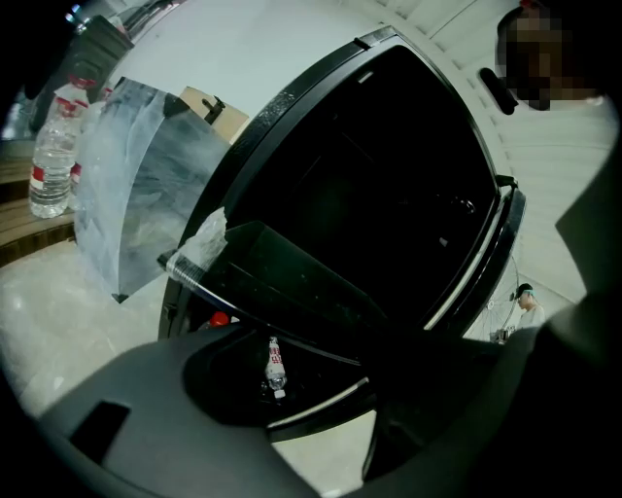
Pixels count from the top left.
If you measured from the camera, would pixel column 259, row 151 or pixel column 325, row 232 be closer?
pixel column 259, row 151
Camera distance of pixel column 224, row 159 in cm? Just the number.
10.1
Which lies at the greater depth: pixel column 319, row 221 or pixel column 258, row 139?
pixel column 319, row 221
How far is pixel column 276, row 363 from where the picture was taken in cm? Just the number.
37.2
